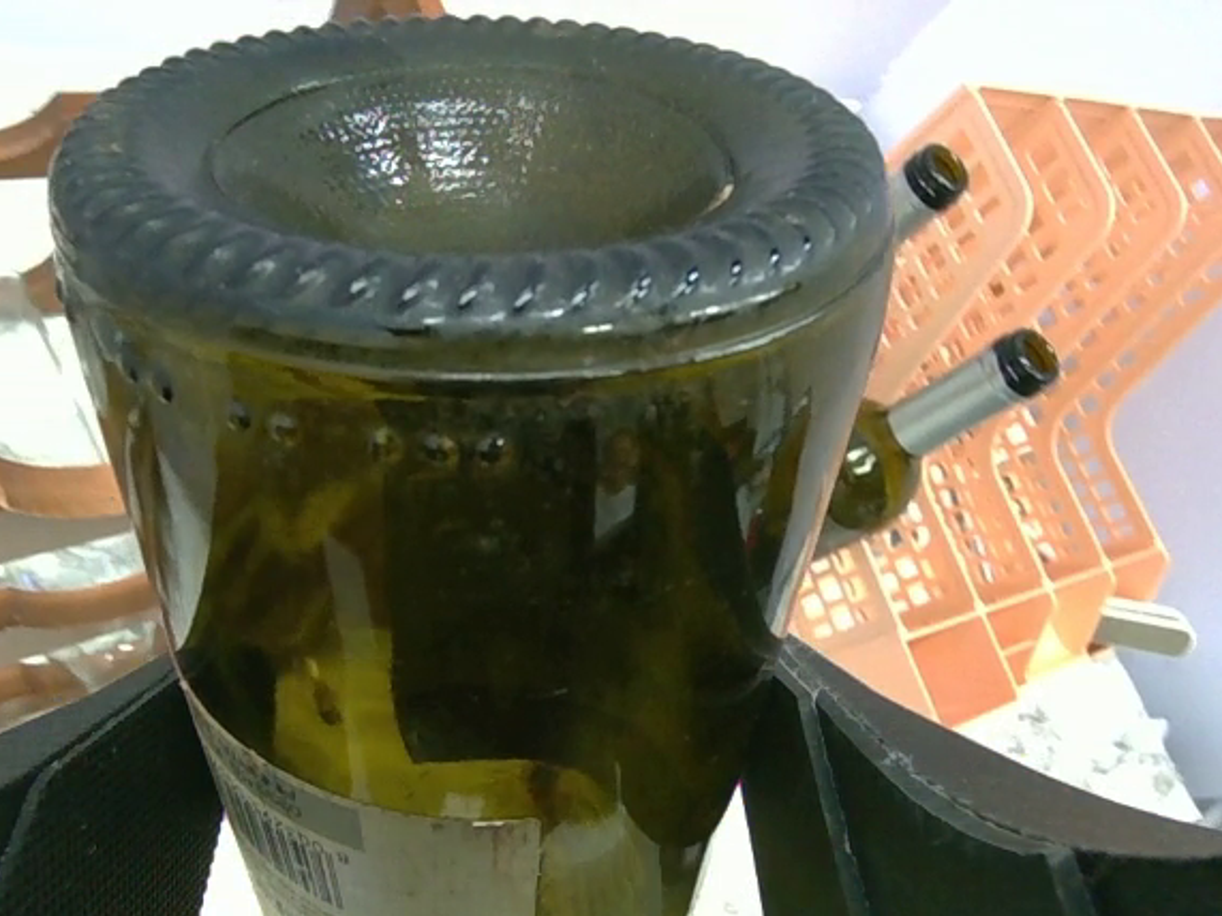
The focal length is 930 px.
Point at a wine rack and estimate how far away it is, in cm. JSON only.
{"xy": [1081, 161], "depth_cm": 50.9}
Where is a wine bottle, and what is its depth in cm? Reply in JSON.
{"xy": [929, 180], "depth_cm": 39.8}
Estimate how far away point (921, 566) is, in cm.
67.1
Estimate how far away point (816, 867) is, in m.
0.10
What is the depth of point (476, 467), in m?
0.06
